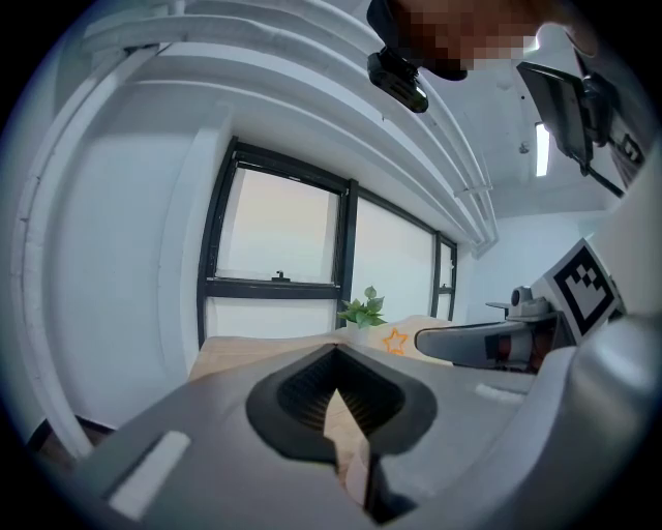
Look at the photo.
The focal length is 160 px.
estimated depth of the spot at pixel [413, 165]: 1084 mm
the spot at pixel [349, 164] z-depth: 930 mm
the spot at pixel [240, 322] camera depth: 790 mm
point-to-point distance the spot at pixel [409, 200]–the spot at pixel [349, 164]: 688 mm
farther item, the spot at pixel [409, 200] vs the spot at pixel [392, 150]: the spot at pixel [409, 200]
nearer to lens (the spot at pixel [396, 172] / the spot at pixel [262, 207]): the spot at pixel [262, 207]
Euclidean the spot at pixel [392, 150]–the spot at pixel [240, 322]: 1553 mm
